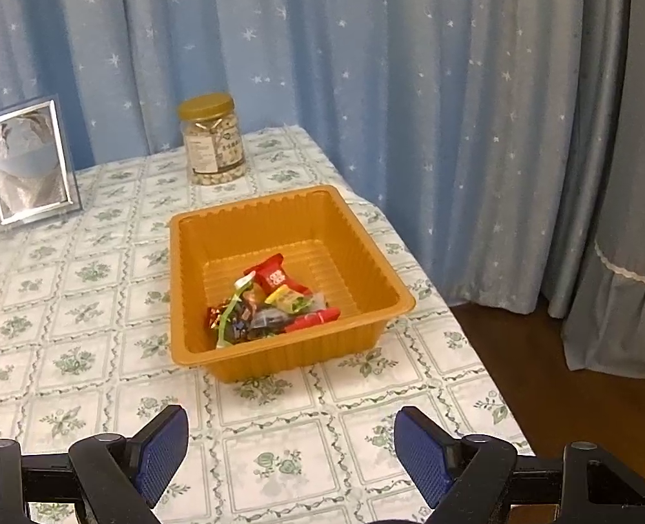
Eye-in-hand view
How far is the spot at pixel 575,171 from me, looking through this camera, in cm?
130.0 centimeters

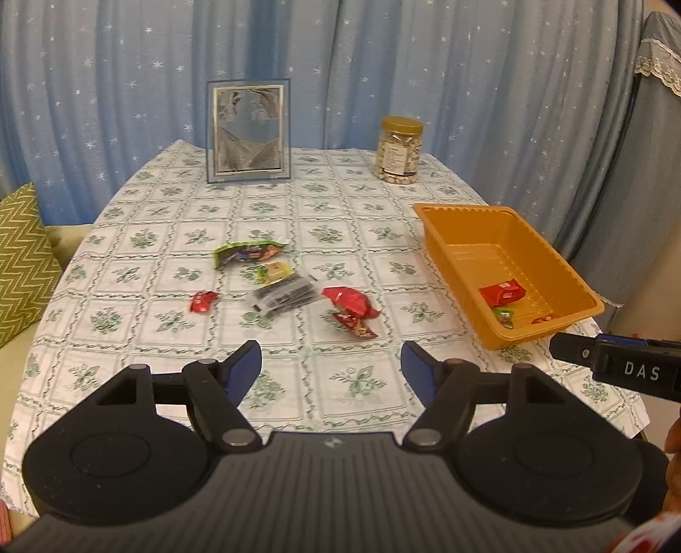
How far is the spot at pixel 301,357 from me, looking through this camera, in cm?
32.4 centimeters

